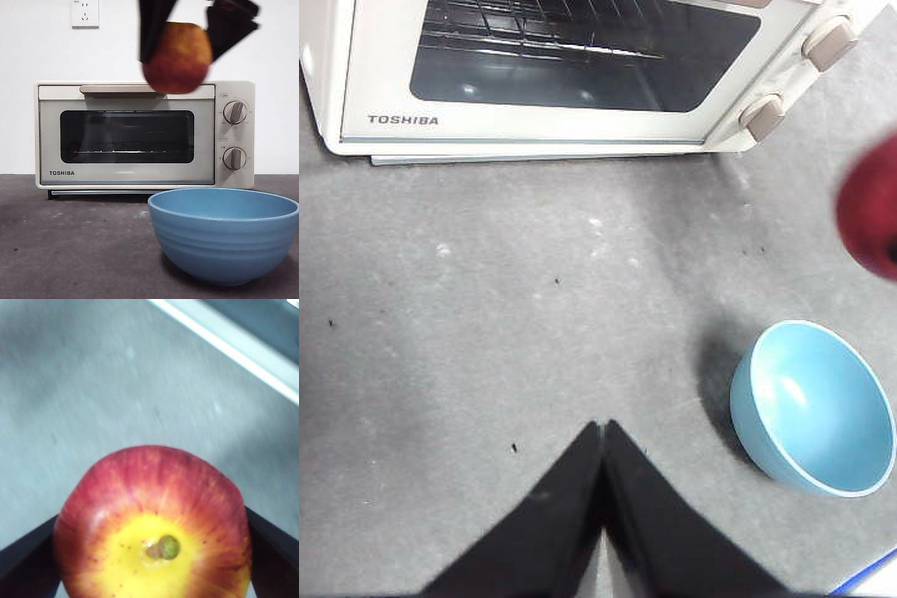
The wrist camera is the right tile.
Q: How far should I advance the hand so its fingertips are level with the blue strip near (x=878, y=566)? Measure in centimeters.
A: 20.8 cm
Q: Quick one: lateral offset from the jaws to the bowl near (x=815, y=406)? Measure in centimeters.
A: right 15.9 cm
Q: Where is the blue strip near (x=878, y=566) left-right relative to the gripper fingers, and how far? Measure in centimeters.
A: right 19.5 cm
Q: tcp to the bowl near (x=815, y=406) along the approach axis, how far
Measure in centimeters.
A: 27.0 cm
